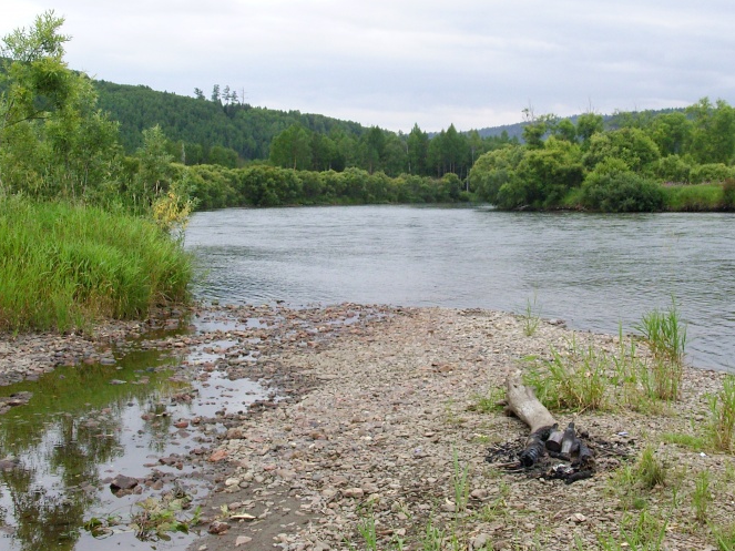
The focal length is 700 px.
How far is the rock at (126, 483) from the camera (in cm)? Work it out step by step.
Edge pixels: (110, 484), (139, 484)
True size: about 32.5 cm
Apparent size = 139 - 110 = 29 px
Depth = focal length * true size / apparent size = 700 * 32.5 / 29 = 784.5 cm
